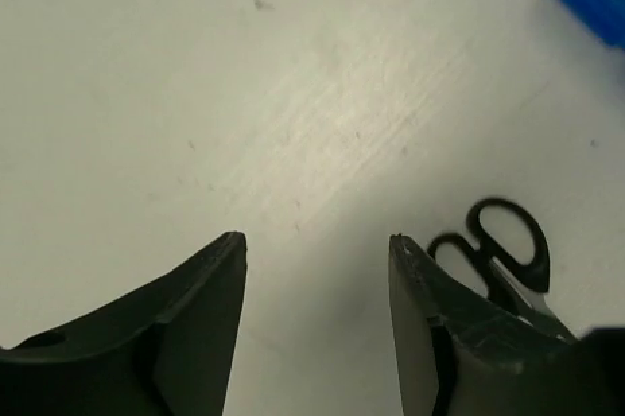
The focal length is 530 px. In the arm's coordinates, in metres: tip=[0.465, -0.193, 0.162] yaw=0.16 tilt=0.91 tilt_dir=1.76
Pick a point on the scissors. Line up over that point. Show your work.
Scissors: pixel (507, 241)
Spot straight below the gripper: (339, 222)
Error right in the image ≈ 0.092 m
Error up in the image ≈ -0.010 m
Image right, in the arm's axes = (cos(yaw), sin(yaw)) = (cos(0.16), sin(0.16)) = (0.987, 0.159)
Image up, in the arm's axes = (-sin(yaw), cos(yaw)) = (-0.159, 0.987)
Move = error right × image right + error up × image up = 0.092 × (0.987, 0.159) + (-0.010) × (-0.159, 0.987) = (0.092, 0.005) m
New position = tip + move = (0.465, -0.193) + (0.092, 0.005) = (0.557, -0.188) m
Length of the move = √(0.092² + 0.005²) = 0.092 m
Lined up already (within 0.02 m)? 0.092 ≥ 0.02, so no
